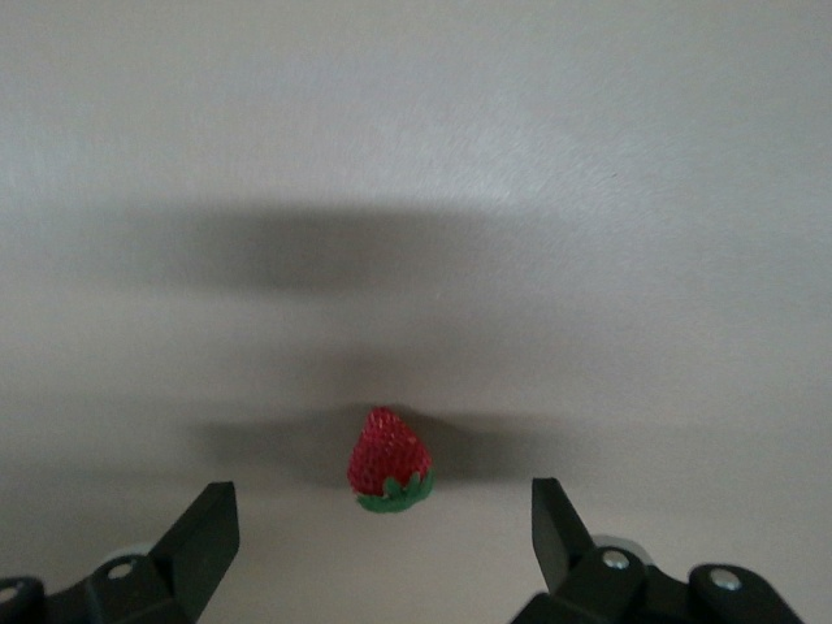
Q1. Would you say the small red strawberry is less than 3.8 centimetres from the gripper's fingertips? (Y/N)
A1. Y

